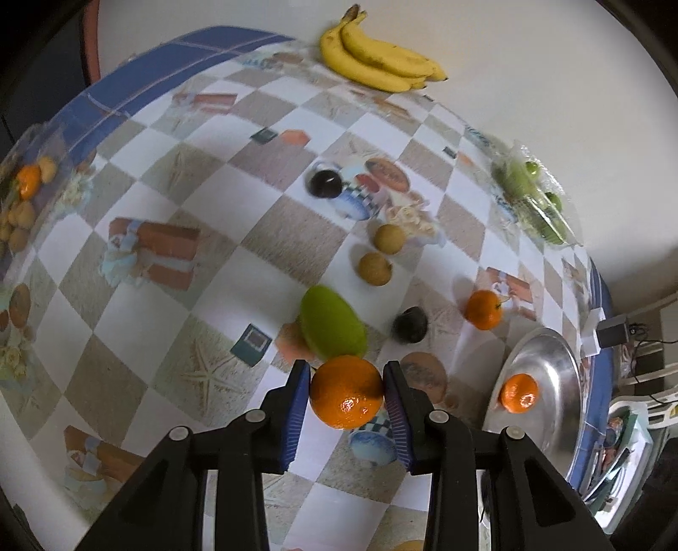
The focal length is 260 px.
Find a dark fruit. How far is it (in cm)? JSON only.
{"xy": [410, 326], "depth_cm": 18.6}
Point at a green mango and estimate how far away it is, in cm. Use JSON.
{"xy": [333, 332], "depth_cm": 15.4}
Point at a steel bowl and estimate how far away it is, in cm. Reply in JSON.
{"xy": [556, 379], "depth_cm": 24.6}
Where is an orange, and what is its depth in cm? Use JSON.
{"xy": [347, 391], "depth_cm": 11.0}
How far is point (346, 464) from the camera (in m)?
0.160
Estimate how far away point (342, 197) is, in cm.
22.2
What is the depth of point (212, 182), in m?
0.189
